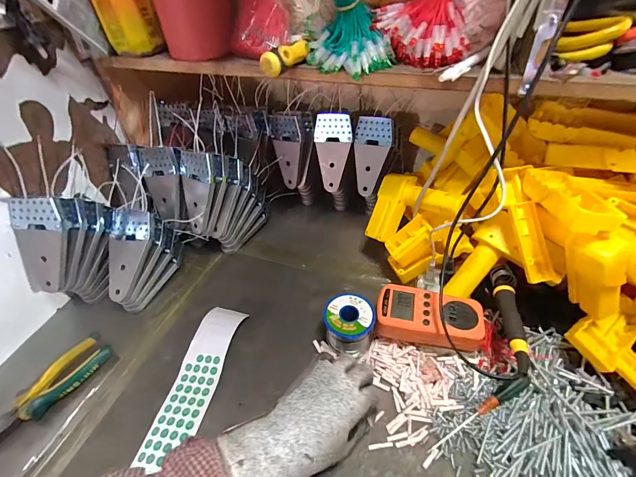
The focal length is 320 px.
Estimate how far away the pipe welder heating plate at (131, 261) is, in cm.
49.7
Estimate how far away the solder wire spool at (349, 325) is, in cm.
43.8
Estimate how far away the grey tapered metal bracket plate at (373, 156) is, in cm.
58.0
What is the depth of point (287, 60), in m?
0.369
